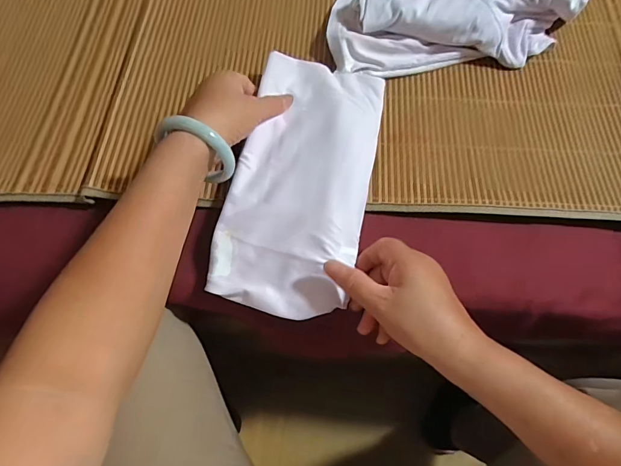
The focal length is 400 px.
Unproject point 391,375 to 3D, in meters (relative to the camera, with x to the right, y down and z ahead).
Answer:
(0.154, 0.268, 0.739)

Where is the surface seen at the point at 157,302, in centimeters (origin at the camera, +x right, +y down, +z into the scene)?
(-12.5, 5.7, 33.1)

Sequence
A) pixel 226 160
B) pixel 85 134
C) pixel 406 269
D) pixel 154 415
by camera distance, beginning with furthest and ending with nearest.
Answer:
1. pixel 85 134
2. pixel 154 415
3. pixel 226 160
4. pixel 406 269

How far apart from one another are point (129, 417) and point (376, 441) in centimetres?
48.5

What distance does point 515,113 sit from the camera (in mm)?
451

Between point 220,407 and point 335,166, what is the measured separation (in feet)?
0.929

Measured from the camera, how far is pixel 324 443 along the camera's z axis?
73.1 cm

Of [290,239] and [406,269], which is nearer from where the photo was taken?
[406,269]

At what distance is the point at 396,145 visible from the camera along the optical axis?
0.436 meters

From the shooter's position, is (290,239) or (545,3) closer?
(290,239)

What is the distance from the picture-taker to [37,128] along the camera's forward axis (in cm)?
44.9

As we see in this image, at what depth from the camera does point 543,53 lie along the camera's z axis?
48.4 cm

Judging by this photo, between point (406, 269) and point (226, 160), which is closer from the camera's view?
point (406, 269)

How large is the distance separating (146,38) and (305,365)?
0.605 m

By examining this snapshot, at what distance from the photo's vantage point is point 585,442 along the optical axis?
24.8 centimetres

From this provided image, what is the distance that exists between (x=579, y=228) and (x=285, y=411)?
0.592 m

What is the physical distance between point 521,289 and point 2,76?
631mm

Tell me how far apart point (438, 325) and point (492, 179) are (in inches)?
7.67

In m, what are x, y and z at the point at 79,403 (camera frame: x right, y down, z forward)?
(-0.151, 0.111, 0.263)

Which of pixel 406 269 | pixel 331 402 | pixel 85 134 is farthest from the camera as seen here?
pixel 331 402

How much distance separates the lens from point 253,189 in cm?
39.8

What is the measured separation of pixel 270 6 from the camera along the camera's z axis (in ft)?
1.763

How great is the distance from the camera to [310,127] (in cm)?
41.7
